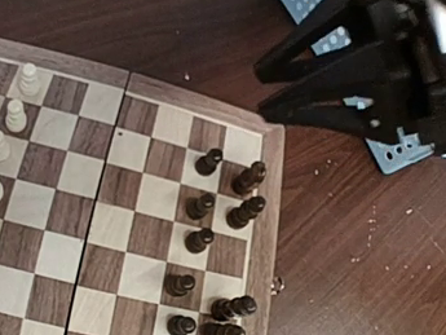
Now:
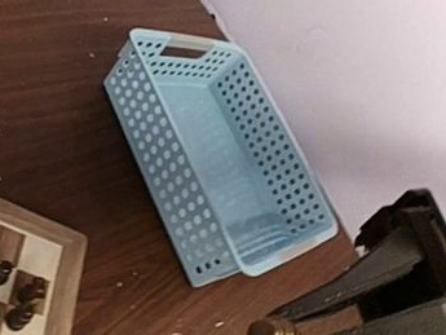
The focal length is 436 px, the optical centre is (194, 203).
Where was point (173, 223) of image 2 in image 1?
hidden
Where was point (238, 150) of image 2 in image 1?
hidden
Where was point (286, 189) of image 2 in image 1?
out of view
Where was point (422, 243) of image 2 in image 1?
moved
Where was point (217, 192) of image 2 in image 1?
hidden
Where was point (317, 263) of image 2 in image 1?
out of view
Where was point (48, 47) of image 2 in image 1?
out of view
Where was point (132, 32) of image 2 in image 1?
out of view
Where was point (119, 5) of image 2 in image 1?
out of view
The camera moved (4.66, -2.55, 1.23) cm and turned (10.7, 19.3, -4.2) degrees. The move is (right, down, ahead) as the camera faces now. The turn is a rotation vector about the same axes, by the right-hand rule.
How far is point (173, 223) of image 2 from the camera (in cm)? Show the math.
Match in image 1: hidden, so can't triangulate
Depth by eye ≈ 45.5 cm
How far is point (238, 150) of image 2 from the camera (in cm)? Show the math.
Match in image 1: hidden, so can't triangulate
Depth by eye ≈ 61.6 cm
